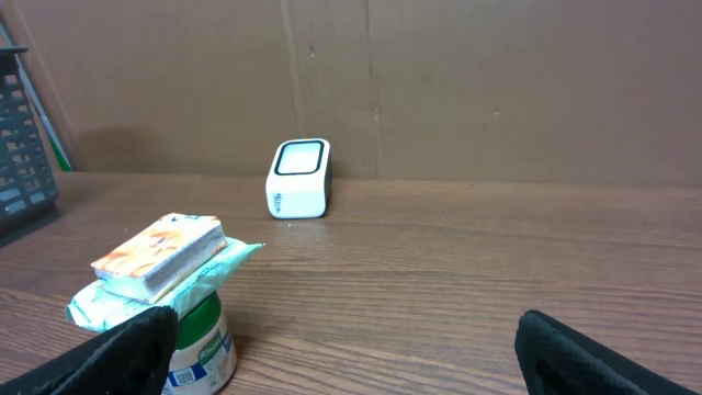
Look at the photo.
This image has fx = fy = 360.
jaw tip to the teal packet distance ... 8 inches
